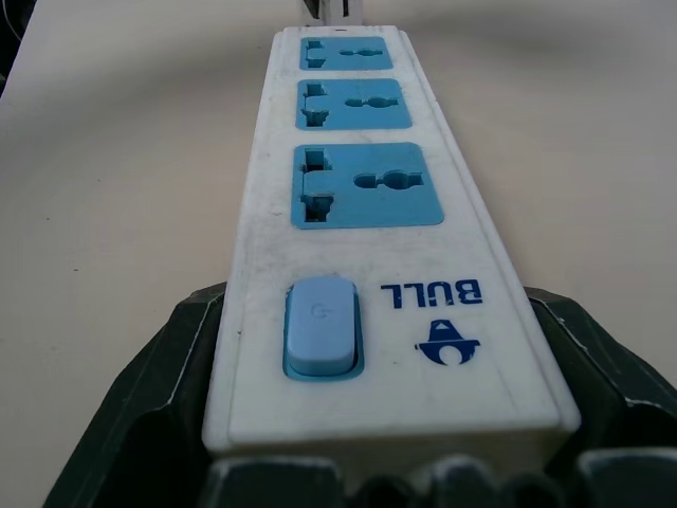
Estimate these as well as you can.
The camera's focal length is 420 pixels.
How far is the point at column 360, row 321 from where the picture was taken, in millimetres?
68

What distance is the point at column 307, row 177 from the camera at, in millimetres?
97

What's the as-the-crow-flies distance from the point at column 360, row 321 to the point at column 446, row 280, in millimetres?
18

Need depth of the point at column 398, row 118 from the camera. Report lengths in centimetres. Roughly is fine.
12

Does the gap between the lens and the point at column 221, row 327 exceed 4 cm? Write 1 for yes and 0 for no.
1

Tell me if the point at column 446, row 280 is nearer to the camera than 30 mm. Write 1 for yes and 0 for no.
0

